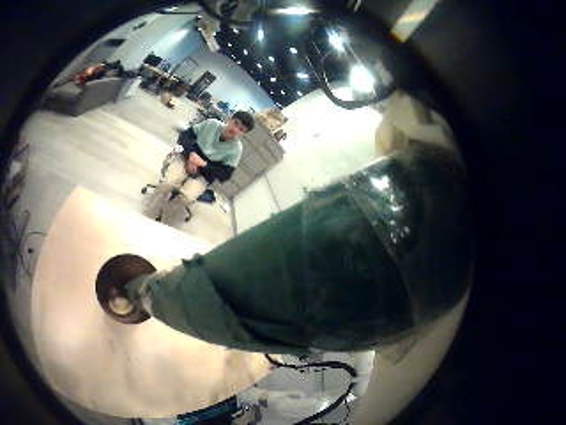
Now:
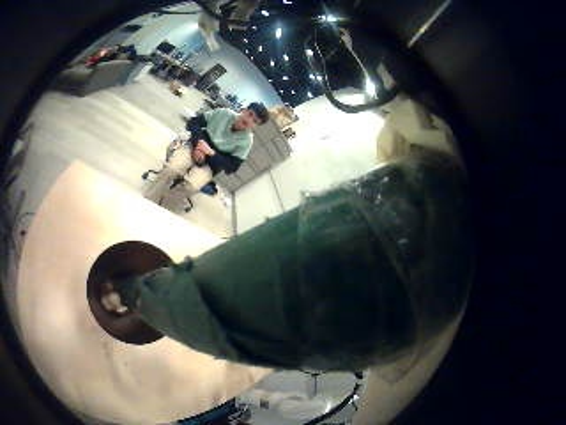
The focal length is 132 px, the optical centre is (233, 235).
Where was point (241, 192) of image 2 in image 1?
[239, 196]
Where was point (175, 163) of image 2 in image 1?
[171, 177]
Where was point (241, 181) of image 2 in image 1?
[238, 186]
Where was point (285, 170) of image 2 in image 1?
[280, 172]
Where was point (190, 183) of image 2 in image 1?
[185, 195]
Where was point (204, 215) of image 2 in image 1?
[203, 222]
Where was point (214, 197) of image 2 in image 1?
[213, 204]
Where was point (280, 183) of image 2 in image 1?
[276, 184]
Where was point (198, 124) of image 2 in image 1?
[188, 138]
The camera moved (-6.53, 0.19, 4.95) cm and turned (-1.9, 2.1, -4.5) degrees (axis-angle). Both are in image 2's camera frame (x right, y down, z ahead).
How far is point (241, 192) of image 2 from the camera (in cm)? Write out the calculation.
Match in image 1: (239, 196)
Lens distortion: small
With the camera's turn undone = (239, 196) rotated by (1.9, -2.1, 4.5) degrees = (237, 192)
Disparity in x = 237 - 241 = -4 px, too small to triangulate
Estimated depth: about 243.2 cm
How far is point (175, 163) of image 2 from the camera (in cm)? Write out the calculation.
Match in image 1: (171, 177)
Lens distortion: too large to triangulate
Estimated depth: about 88.9 cm
